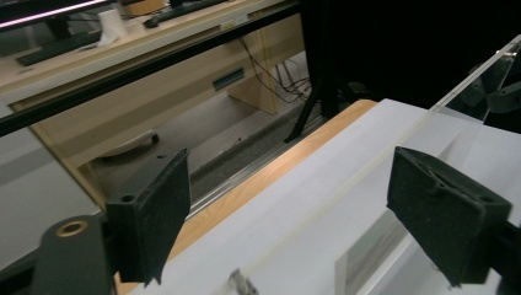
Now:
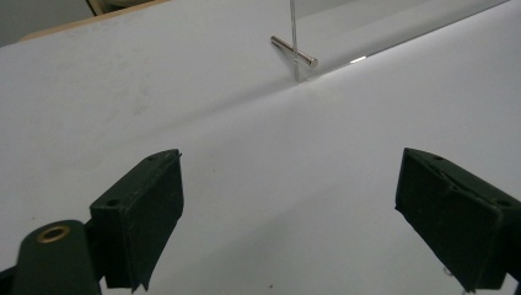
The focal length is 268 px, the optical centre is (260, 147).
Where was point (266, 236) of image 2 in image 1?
out of view
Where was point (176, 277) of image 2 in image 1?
out of view
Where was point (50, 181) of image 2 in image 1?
out of view
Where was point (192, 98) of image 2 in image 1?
out of view
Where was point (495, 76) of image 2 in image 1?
out of view
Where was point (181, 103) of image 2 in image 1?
out of view
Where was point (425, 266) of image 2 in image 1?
out of view
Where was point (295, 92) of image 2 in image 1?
out of view
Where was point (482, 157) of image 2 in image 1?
out of view
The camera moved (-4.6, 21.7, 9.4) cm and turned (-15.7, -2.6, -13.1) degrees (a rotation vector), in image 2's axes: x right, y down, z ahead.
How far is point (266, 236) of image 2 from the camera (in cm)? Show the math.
Same point in image 1: out of view, so can't triangulate
Estimated depth ≈ 14.7 cm
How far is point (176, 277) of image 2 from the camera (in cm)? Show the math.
Same point in image 1: out of view, so can't triangulate
Estimated depth ≈ 13.7 cm
